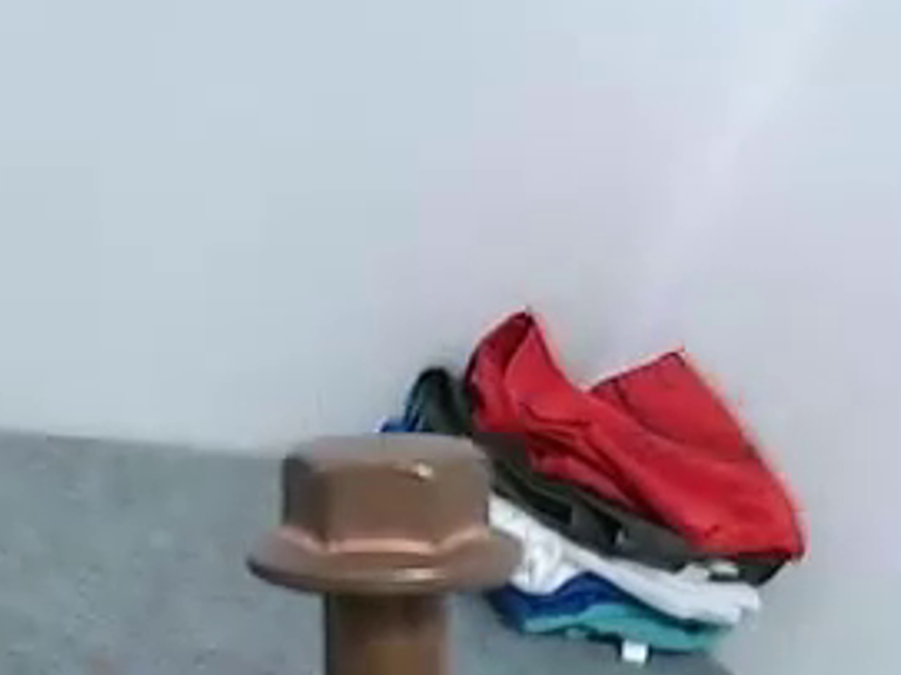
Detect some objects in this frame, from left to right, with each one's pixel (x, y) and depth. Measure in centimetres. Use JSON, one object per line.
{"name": "white cloth", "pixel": [546, 560], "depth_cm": 69.8}
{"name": "blue cloth", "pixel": [586, 606], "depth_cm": 72.9}
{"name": "black cloth", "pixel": [606, 527], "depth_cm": 71.8}
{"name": "red cloth", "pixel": [653, 437], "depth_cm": 79.7}

